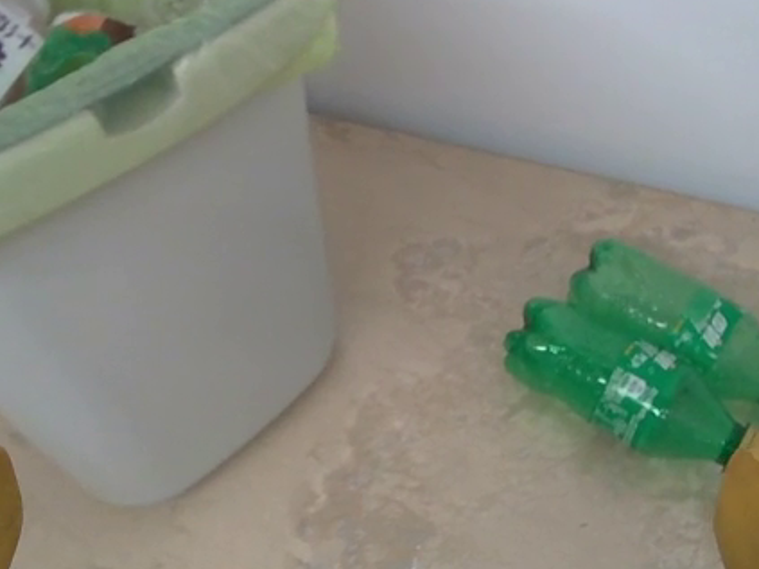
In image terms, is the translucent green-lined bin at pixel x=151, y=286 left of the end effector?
yes
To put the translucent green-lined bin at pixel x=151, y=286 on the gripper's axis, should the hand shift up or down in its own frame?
Down.
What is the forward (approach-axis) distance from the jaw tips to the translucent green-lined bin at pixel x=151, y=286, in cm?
Approx. 20.1 centimeters.
